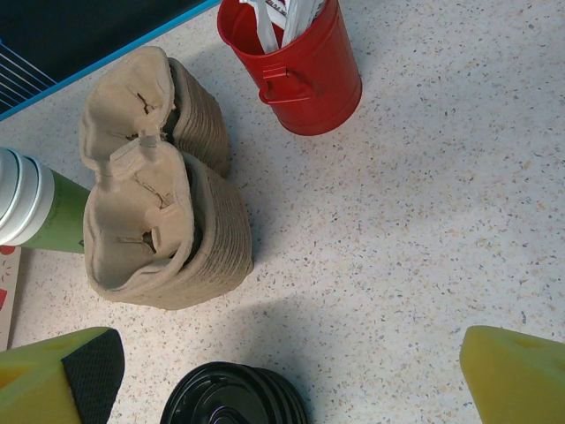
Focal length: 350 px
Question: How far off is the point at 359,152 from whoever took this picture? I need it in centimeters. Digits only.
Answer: 31.5

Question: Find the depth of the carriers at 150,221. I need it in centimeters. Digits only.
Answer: 28.7

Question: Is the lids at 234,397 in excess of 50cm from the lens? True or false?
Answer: False

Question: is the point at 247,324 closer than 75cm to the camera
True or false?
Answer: True

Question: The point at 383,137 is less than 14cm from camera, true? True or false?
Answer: False

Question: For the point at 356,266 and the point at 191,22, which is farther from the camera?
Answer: point at 191,22

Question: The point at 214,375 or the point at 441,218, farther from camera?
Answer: point at 441,218

